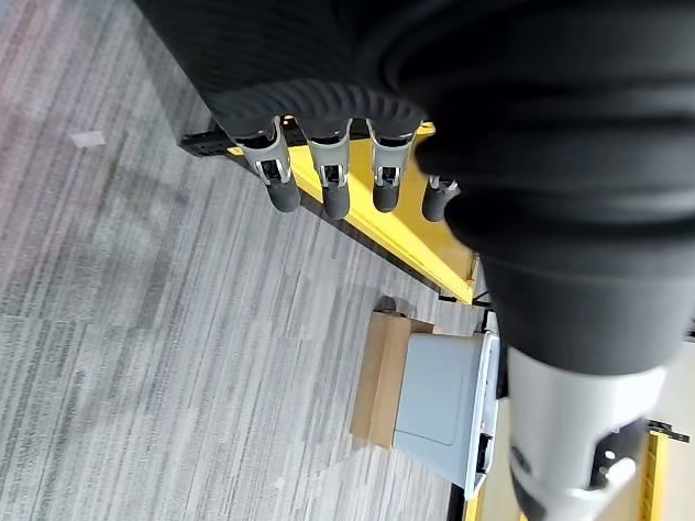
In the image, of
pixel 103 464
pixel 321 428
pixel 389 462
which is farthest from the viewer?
pixel 389 462

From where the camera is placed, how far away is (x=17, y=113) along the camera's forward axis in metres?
0.422

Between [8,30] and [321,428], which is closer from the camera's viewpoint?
[8,30]

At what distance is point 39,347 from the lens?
450 mm

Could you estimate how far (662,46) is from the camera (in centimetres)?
3.8

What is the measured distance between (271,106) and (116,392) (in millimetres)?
597

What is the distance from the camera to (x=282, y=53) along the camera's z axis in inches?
2.88

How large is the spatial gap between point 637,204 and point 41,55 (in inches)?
24.24

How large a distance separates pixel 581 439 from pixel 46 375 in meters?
0.606

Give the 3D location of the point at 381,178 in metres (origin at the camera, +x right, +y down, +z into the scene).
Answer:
(0.017, -0.042, 0.178)

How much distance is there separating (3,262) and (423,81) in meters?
0.561

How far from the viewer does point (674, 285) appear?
0.157ft

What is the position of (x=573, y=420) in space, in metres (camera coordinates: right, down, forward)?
(0.041, 0.029, 0.061)

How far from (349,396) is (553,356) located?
103.6cm

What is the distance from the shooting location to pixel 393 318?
1057 millimetres

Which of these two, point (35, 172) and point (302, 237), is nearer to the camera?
point (35, 172)

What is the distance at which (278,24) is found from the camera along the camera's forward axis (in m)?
0.067

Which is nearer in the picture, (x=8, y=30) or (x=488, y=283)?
(x=488, y=283)

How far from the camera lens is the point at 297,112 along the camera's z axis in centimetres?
9.6

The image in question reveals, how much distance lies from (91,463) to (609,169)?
2.260 ft

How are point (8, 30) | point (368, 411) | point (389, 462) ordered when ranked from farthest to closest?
point (389, 462), point (368, 411), point (8, 30)

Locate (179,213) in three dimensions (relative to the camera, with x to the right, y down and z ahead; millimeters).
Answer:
(-279, -77, 586)

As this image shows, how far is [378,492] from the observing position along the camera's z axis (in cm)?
120.5
